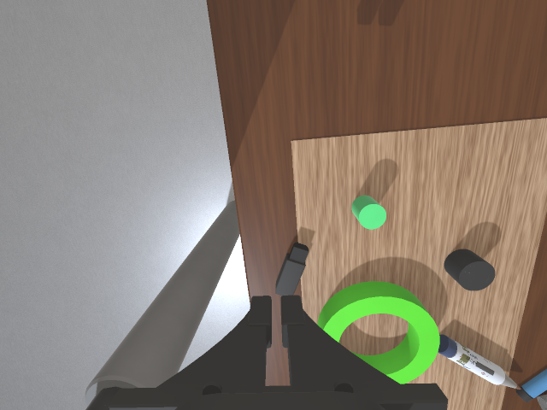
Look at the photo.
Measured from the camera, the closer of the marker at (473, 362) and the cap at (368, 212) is the cap.
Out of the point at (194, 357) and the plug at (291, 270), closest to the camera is the plug at (291, 270).
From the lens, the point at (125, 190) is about 0.97 metres away.
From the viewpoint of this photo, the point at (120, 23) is 0.81 metres away.
